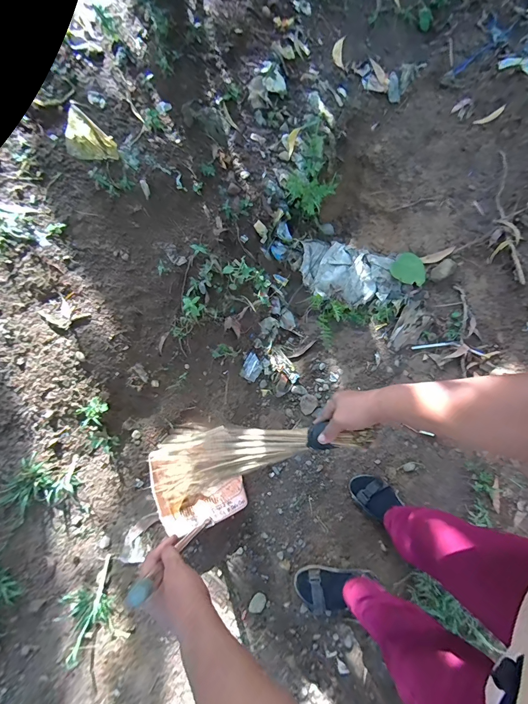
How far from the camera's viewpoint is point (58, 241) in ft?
3.282

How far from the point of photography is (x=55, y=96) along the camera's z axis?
103.8 cm

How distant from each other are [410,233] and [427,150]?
0.381m

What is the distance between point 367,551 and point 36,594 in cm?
98.1

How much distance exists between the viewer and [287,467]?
1077 mm

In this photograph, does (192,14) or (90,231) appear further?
(192,14)

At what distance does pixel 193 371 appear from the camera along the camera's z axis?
3.697ft

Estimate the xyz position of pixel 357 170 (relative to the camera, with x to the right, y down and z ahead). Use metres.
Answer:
(0.384, -0.743, 1.348)

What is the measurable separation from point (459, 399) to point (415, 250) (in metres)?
1.003

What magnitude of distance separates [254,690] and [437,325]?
1169 millimetres

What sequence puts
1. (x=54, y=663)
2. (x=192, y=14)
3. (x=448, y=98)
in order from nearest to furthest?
(x=54, y=663), (x=192, y=14), (x=448, y=98)

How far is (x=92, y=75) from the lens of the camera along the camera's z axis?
3.489ft

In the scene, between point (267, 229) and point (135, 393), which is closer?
point (135, 393)

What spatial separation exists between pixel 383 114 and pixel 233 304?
3.322ft

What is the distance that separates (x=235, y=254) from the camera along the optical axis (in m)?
1.148

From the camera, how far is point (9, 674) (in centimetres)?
90.8

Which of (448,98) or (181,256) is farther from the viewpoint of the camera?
(448,98)

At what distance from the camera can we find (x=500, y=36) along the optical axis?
1.380 meters

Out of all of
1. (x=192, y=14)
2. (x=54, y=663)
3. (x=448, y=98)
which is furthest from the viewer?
(x=448, y=98)

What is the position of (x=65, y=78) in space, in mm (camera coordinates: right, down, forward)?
(-634, -872, 1048)

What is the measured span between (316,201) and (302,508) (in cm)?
102.1

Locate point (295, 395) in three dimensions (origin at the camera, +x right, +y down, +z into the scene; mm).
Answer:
(112, 154, 1158)

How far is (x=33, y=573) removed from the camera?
964 millimetres
